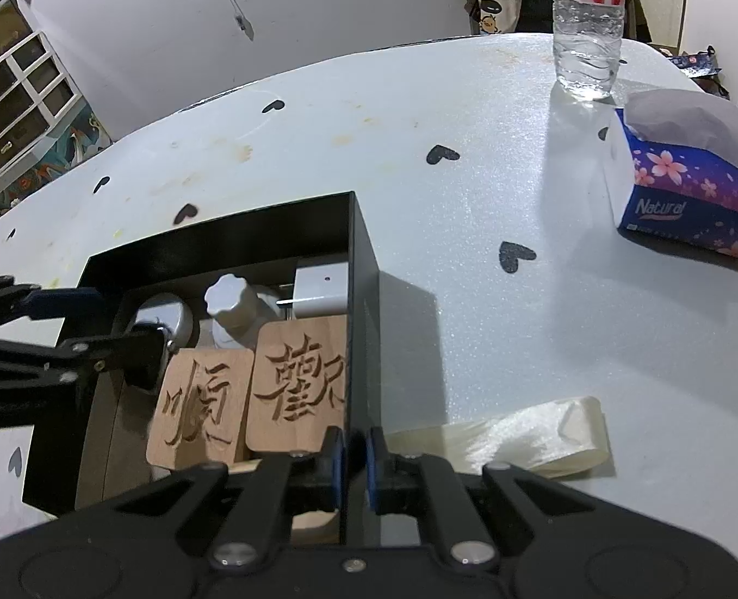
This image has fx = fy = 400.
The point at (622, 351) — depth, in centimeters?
It's about 19.5 cm away.

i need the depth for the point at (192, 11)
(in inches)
I'd estimate 30.9 in.

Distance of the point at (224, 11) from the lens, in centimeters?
The depth is 80.8 cm.

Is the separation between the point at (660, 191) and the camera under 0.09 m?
No.

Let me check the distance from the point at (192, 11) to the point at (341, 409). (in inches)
Just about 43.5 in.

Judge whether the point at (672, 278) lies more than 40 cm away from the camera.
No.

